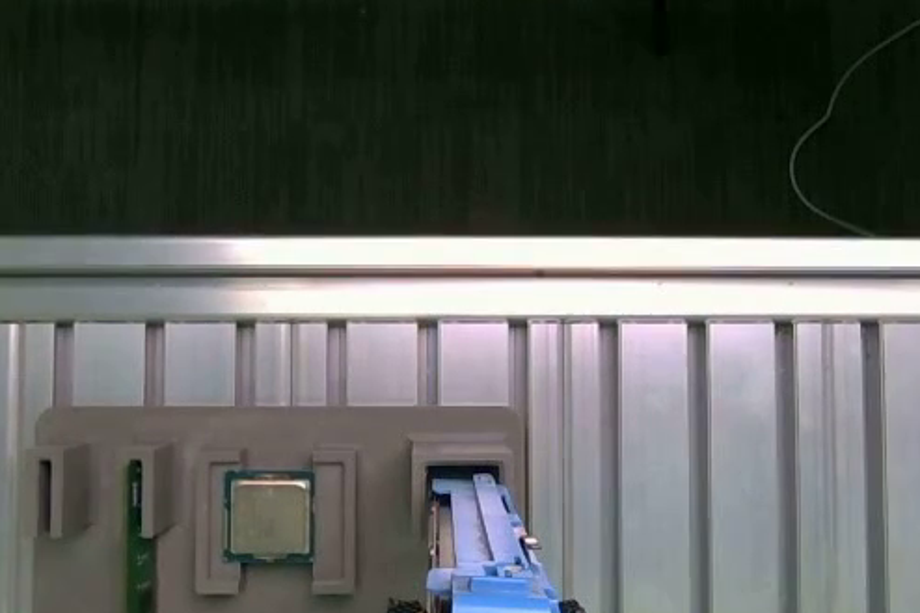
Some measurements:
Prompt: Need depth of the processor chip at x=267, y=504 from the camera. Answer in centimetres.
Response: 29.7

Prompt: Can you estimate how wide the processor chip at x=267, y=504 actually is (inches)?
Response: 1.4

